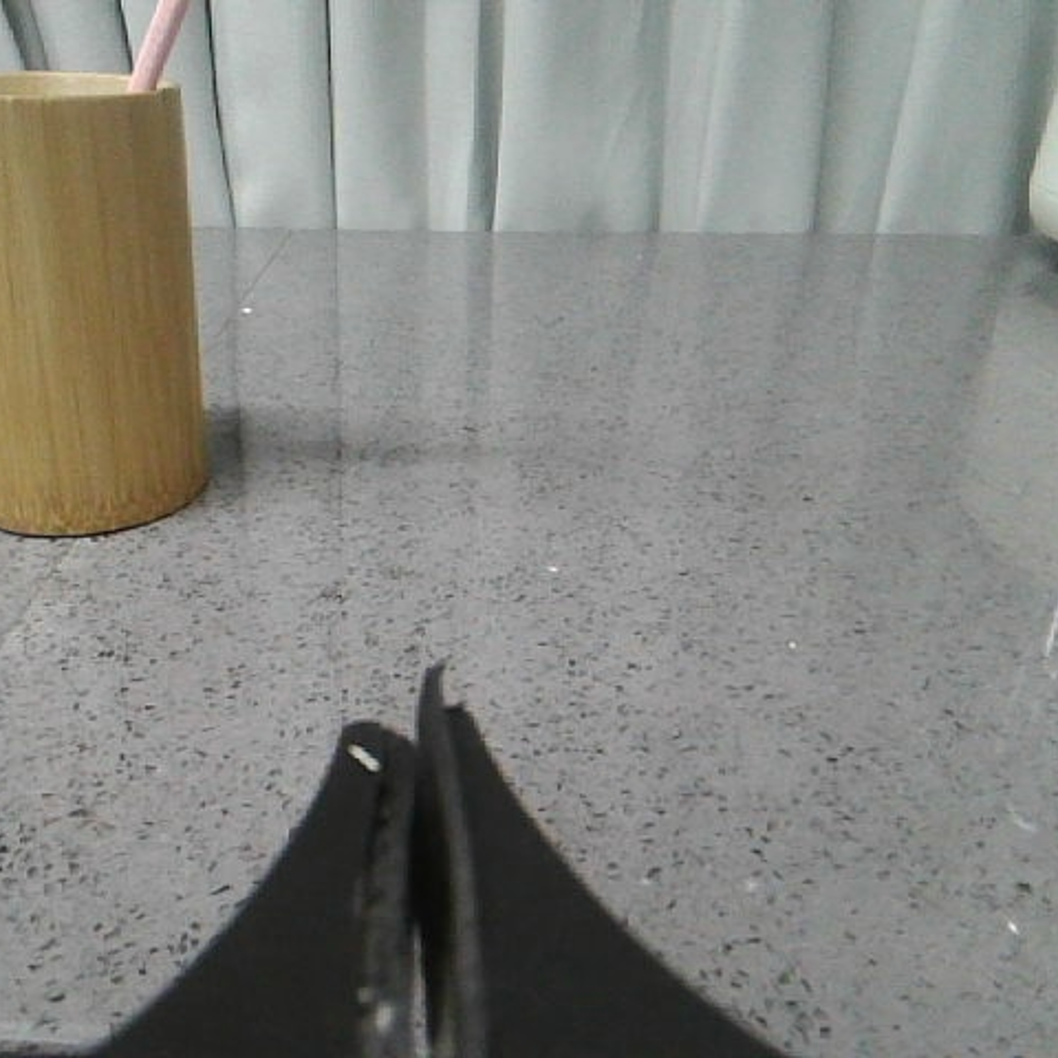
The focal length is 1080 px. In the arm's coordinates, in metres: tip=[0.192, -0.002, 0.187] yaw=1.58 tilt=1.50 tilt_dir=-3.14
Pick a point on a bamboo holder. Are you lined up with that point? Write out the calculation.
Bamboo holder: pixel (56, 305)
Going straight down, the gripper lands: below the image
Error right in the image ≈ -0.098 m
Error up in the image ≈ 0.214 m
Image right, in the arm's axes = (cos(yaw), sin(yaw)) = (cos(1.58), sin(1.58)) = (-0.009, 1.000)
Image up, in the arm's axes = (-sin(yaw), cos(yaw)) = (-1.000, -0.009)
Move = error right * image right + error up * image up = -0.098 * (-0.009, 1.000) + 0.214 * (-1.000, -0.009) = (-0.213, -0.100) m
Target = tip + move = (0.192, -0.002) + (-0.213, -0.100) = (-0.021, -0.102) m
Distance to move = sqrt((-0.213)^2 + (-0.100)^2) = 0.235 m
Lined up (within 0.02 m)? 0.235 >= 0.02, so no
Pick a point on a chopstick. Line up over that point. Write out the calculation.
Chopstick: pixel (159, 38)
Going straight down, the gripper lands: below the image
Error right in the image ≈ -0.065 m
Error up in the image ≈ 0.239 m
Image right, in the arm's axes = (cos(yaw), sin(yaw)) = (cos(1.58), sin(1.58)) = (-0.009, 1.000)
Image up, in the arm's axes = (-sin(yaw), cos(yaw)) = (-1.000, -0.009)
Move = error right * image right + error up * image up = -0.065 * (-0.009, 1.000) + 0.239 * (-1.000, -0.009) = (-0.238, -0.067) m
Target = tip + move = (0.192, -0.002) + (-0.238, -0.067) = (-0.046, -0.069) m
Distance to move = sqrt((-0.238)^2 + (-0.067)^2) = 0.247 m
Lined up before the move (within 0.02 m)? 0.247 >= 0.02, so no
